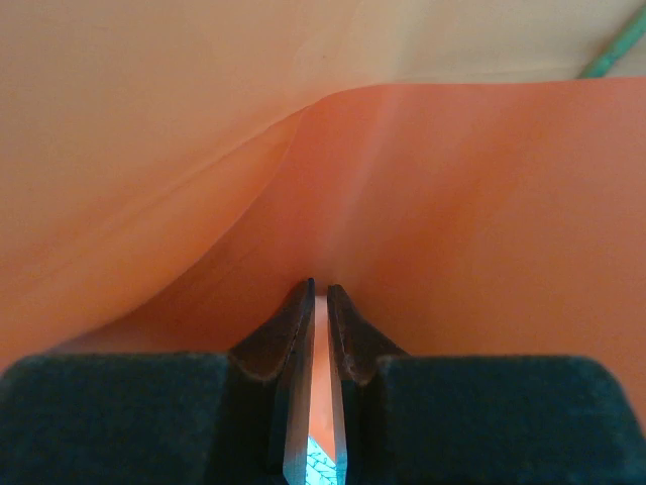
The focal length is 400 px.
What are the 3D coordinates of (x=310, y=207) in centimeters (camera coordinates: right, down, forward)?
(-0.5, -1.2, 14.8)

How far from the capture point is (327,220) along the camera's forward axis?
14.5cm

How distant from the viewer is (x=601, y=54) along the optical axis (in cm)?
10.8

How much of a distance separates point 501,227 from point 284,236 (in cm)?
7.8

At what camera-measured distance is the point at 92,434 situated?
1.20 inches

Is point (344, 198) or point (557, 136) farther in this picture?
point (344, 198)

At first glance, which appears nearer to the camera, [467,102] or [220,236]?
[467,102]

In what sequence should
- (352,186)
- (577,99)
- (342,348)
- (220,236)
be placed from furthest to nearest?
1. (220,236)
2. (352,186)
3. (577,99)
4. (342,348)

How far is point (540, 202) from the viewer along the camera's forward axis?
12.3 centimetres

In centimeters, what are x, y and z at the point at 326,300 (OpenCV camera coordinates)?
(0.1, 2.3, 15.6)

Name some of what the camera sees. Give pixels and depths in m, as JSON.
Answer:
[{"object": "paper", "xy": [454, 202], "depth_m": 0.131}]

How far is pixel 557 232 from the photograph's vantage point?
0.411 ft

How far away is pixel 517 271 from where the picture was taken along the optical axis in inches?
5.25

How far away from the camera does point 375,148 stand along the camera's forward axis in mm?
133

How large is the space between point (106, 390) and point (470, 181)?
0.119 meters

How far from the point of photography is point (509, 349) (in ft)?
0.468

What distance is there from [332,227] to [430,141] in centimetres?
4.5
